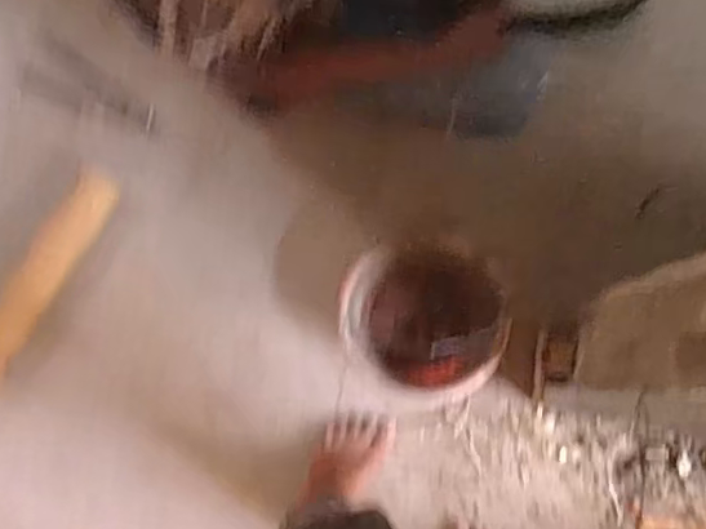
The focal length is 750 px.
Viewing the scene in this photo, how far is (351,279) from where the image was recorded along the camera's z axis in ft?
3.607

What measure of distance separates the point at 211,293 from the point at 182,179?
18.4 cm

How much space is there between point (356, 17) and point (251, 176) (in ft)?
0.955

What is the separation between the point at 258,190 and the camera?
1.226m

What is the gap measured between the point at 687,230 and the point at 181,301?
2.775 feet

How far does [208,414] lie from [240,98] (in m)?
0.497

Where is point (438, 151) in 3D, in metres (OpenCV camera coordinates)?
(0.143, -0.184, 1.250)

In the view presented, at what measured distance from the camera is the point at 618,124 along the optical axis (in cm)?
124.2

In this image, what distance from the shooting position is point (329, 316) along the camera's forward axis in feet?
4.032

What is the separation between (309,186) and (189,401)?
393mm

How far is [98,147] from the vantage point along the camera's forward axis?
1.248m

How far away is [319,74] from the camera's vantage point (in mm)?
1184

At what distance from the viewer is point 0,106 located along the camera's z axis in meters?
1.324

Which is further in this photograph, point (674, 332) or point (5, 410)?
point (5, 410)

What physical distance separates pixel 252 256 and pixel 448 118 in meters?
0.389

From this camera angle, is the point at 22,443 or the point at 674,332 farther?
the point at 22,443

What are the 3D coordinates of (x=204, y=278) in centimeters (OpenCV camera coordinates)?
(-23.5, 2.4, 123.7)

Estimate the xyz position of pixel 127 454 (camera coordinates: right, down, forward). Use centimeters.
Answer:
(-35.4, 30.3, 121.0)

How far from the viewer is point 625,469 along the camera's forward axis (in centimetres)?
116.7

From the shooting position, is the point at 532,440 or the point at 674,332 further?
the point at 532,440

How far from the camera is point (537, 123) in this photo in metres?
1.253
